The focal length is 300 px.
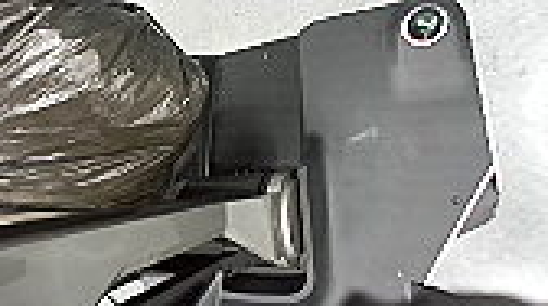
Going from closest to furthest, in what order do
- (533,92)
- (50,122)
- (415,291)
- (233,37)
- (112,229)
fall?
1. (415,291)
2. (112,229)
3. (50,122)
4. (533,92)
5. (233,37)

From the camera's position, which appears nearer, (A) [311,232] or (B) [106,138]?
(B) [106,138]

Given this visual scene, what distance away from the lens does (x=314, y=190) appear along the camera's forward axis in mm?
403

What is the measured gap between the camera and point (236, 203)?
293 mm

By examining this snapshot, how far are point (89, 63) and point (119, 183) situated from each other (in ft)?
0.34

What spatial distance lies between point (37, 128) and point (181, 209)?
4.92 inches

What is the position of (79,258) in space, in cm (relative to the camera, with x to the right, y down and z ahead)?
(-10.5, 5.8, 16.0)

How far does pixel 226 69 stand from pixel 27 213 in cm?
39.4

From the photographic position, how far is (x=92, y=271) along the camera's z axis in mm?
166

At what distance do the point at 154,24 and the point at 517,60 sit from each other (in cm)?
64.3

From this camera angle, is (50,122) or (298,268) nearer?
(50,122)

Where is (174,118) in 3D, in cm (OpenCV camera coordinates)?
(-9.3, -3.2, 27.9)

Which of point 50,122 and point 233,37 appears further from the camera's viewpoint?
point 233,37

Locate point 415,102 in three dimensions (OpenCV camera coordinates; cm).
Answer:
(18.7, -6.6, 38.8)

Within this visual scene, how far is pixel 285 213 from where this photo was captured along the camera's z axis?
0.32 meters

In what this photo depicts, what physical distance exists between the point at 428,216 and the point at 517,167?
33.6 cm

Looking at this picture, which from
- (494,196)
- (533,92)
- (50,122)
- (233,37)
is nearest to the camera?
(50,122)

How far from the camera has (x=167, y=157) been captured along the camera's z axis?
29.0 cm

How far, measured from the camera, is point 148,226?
0.654 ft

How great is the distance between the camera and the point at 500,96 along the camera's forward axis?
0.57 meters

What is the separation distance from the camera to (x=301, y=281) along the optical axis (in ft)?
1.26

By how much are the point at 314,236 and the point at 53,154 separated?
11.61 inches

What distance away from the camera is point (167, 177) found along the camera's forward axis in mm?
307
